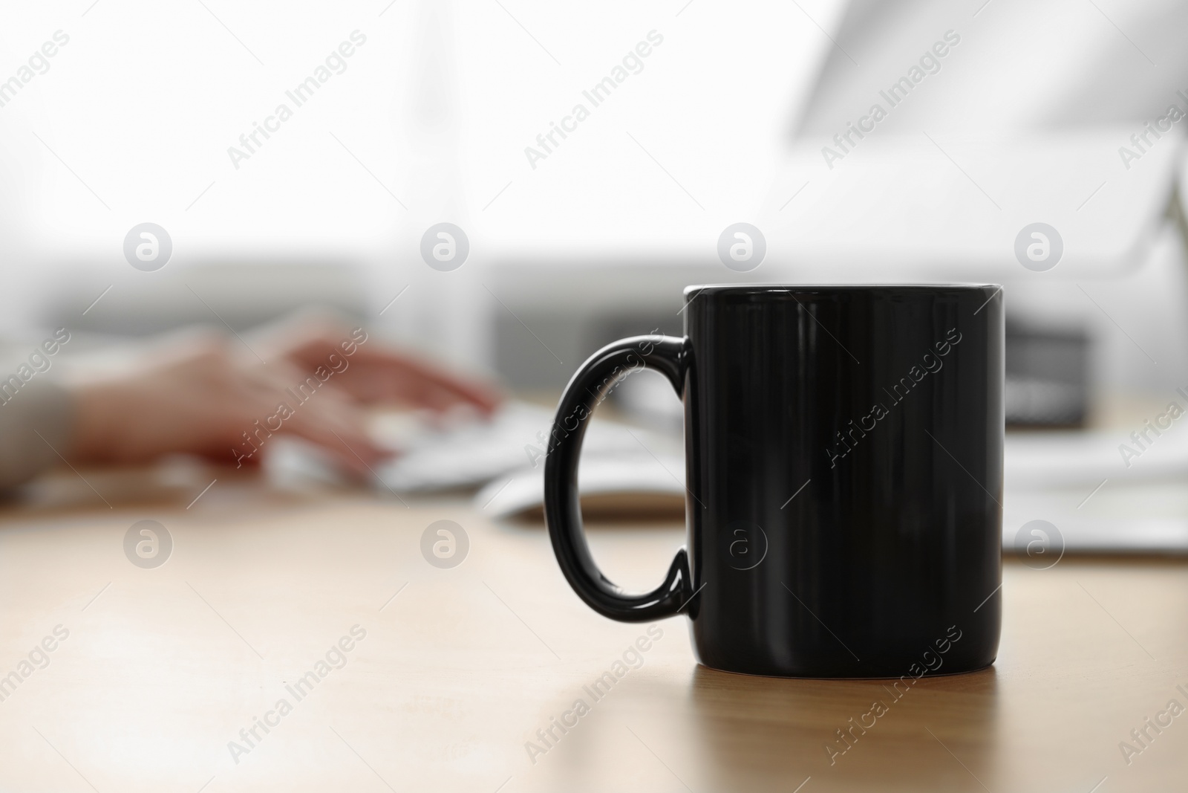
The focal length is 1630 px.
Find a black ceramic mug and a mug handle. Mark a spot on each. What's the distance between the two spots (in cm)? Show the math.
Black ceramic mug: at (819, 478), depth ≈ 41.2 cm
Mug handle: at (566, 478), depth ≈ 43.5 cm
Offset in the image plane ≈ 6.4 cm
Depth offset = 43.5 − 41.2 = 2.3 cm
Total distance = √(offset in the image plane² + depth offset²) = √(6.4² + 2.3²) = 6.8 cm
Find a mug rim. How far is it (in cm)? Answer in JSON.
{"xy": [819, 287], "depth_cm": 41.0}
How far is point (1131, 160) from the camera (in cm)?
55.4
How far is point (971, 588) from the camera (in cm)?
41.7
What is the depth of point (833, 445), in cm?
41.1
